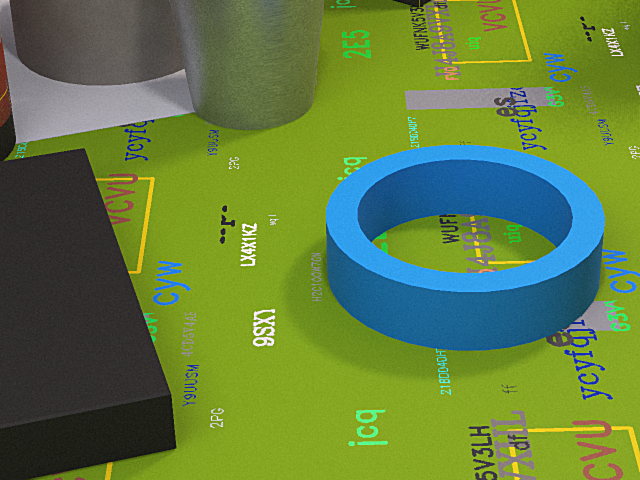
Can you see whether pixel <59, 446> or pixel <15, 207> is farther from the camera?
pixel <15, 207>

Determine whether pixel <56, 407> or pixel <161, 269> is closer to the camera.
pixel <56, 407>

how far is it pixel <161, 269> to pixel <56, 407>
Measure in cm. Leave out the unit.
11.2

Which one is deeper in the image, pixel <222, 398> or pixel <401, 207>?
pixel <401, 207>

Can you tell how far pixel <587, 257> is from the camera (cm)? Leave out the unit.
54.1

